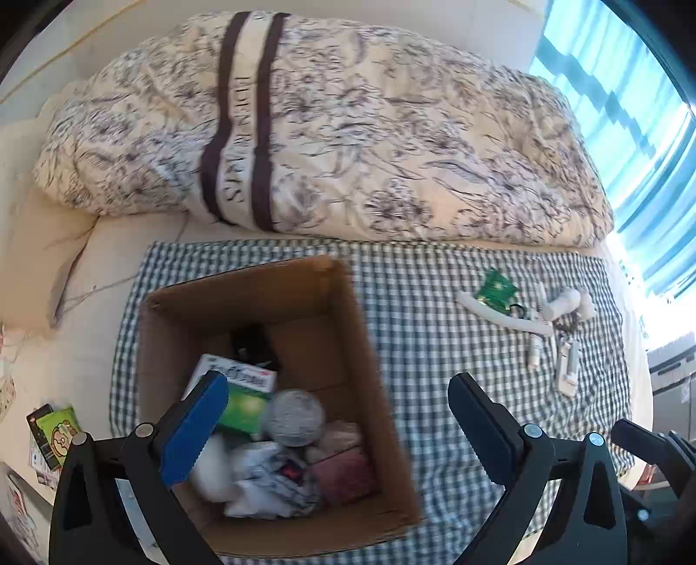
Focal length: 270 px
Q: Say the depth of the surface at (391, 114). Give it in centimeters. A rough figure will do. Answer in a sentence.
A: The range from the camera to the surface at (391, 114) is 44 centimeters.
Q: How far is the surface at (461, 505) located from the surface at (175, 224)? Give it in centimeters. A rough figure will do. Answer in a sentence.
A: The distance from the surface at (461, 505) to the surface at (175, 224) is 68 centimeters.
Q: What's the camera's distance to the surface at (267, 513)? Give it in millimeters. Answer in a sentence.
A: From the viewpoint of this photo, the surface at (267, 513) is 207 millimeters away.
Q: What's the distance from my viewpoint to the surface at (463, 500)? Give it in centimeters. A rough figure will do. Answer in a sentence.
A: From the lens, the surface at (463, 500) is about 27 centimeters away.
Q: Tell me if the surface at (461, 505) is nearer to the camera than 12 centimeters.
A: No.
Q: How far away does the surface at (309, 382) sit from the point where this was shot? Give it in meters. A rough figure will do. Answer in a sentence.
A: The camera is separated from the surface at (309, 382) by 0.33 meters.
